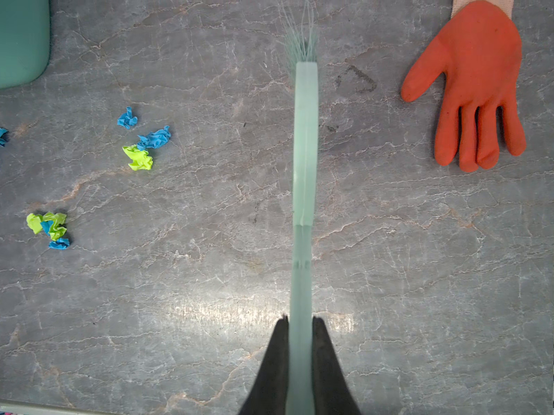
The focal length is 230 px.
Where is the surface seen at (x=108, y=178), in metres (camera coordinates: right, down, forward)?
(-0.222, -0.037, 0.330)

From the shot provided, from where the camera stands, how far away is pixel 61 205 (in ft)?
1.121

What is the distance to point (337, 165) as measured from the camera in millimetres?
279

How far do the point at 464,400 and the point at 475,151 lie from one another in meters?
0.270

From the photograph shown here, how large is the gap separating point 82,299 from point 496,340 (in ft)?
1.689

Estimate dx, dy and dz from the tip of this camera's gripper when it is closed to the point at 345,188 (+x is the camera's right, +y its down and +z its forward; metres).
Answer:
(0.076, -0.070, 0.182)

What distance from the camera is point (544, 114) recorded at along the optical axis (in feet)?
0.786

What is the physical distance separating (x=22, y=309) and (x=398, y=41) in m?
0.588

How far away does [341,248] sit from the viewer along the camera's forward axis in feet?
0.915

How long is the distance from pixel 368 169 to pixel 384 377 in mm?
233

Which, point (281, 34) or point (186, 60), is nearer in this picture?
point (281, 34)

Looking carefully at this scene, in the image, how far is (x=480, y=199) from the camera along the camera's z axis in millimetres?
252

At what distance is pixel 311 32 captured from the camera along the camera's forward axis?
0.284 meters

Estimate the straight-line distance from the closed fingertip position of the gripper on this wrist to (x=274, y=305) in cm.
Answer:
20.8

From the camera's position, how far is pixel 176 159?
314 millimetres

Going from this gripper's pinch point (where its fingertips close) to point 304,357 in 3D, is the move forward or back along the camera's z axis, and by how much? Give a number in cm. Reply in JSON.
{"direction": "back", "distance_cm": 1.9}

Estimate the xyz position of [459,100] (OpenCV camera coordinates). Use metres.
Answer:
(0.203, -0.111, 0.238)

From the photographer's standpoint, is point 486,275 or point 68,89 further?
point 68,89

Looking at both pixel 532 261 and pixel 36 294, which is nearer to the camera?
pixel 532 261

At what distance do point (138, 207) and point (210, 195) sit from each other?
0.321 feet

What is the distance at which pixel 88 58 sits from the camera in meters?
0.335

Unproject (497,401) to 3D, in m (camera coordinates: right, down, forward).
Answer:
(0.253, 0.208, 0.251)

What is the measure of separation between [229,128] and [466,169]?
28.4 centimetres

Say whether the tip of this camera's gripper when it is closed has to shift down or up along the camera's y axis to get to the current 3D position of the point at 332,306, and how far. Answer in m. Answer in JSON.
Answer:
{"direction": "down", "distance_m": 0.065}

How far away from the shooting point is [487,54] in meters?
0.231
